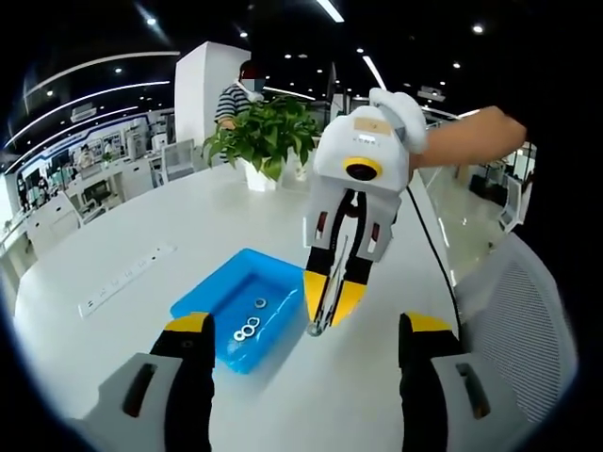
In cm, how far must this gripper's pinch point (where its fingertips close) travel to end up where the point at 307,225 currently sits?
8.8

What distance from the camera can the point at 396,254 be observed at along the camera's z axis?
1.305 feet

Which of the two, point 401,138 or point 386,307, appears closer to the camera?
point 401,138

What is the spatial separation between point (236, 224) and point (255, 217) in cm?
5.7

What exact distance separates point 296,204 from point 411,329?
55.0 cm

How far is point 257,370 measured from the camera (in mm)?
188

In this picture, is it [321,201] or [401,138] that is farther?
[321,201]

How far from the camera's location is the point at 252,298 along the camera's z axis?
0.944ft

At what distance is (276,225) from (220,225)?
149 millimetres

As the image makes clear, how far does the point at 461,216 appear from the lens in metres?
2.574

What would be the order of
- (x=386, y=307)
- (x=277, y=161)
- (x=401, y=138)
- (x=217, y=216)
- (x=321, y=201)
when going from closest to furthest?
1. (x=401, y=138)
2. (x=321, y=201)
3. (x=386, y=307)
4. (x=217, y=216)
5. (x=277, y=161)

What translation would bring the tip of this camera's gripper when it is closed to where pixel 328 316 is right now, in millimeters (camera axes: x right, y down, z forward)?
(17, 23, 51)

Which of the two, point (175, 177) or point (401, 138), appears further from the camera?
point (175, 177)

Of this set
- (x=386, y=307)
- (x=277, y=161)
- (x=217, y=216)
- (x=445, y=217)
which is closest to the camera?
(x=386, y=307)

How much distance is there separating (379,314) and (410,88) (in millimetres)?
6256

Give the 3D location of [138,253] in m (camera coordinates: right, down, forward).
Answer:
(-0.404, 0.065, 0.350)

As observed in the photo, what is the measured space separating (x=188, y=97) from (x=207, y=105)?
0.505 metres

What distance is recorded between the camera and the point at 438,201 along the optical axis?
10.039 feet

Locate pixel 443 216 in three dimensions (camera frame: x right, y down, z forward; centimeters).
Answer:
(210.0, -16.6, 253.1)

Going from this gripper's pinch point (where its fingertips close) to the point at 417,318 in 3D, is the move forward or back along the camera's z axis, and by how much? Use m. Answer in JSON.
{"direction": "back", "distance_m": 0.029}

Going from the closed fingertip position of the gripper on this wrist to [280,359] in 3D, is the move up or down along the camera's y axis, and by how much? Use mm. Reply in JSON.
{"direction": "down", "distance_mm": 104}

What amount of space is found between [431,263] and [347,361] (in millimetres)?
292

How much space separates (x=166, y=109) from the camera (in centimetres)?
390.0

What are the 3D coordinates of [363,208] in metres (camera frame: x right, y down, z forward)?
(0.052, -0.017, 0.176)

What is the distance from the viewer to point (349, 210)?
198mm

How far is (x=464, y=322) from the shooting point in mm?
241

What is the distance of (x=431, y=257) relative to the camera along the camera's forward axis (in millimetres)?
386
